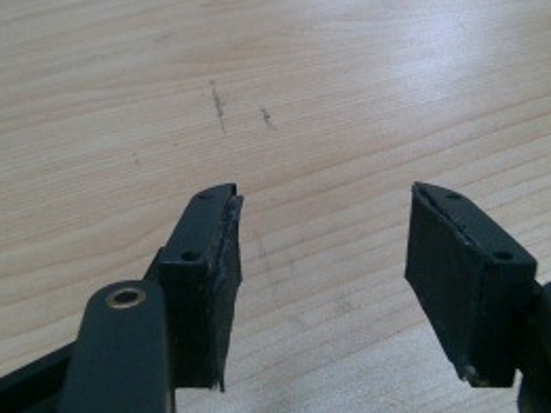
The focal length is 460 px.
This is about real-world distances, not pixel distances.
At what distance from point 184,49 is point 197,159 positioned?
90 millimetres

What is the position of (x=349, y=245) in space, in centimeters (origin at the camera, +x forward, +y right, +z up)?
(17.2, 2.8, -1.5)

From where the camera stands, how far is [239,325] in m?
0.158

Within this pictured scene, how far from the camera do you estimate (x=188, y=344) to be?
77 mm

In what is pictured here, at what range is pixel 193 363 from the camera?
7.8cm

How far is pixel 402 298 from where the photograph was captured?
0.157m

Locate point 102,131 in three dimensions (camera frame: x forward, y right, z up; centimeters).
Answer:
(22.8, -8.6, 3.7)

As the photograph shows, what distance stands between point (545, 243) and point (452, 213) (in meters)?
0.100

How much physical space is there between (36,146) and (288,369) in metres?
0.167

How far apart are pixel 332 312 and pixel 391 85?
12.3 cm

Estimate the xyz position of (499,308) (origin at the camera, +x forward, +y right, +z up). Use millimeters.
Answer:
(74, 36, -16)

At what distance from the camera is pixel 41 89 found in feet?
0.836

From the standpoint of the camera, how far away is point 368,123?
210 mm

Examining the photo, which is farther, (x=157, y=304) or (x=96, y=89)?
(x=96, y=89)

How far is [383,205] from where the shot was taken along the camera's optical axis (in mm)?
181

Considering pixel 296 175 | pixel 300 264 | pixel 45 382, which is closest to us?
pixel 45 382

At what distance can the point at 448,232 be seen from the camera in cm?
8.4

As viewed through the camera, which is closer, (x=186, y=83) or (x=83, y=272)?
(x=83, y=272)

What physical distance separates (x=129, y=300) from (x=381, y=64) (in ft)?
0.663

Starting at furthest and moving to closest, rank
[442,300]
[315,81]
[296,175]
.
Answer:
[315,81]
[296,175]
[442,300]

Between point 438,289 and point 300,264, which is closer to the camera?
point 438,289

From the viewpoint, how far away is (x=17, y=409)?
2.49 inches

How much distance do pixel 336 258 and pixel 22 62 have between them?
231 millimetres
